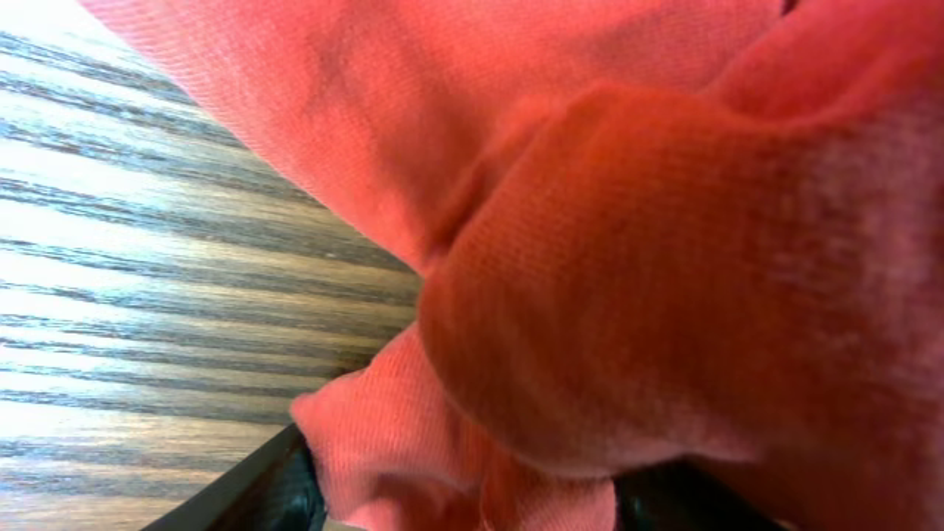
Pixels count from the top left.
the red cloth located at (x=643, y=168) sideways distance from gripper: right 21 millimetres
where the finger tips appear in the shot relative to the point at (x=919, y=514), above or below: above
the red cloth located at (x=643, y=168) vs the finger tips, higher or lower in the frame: higher
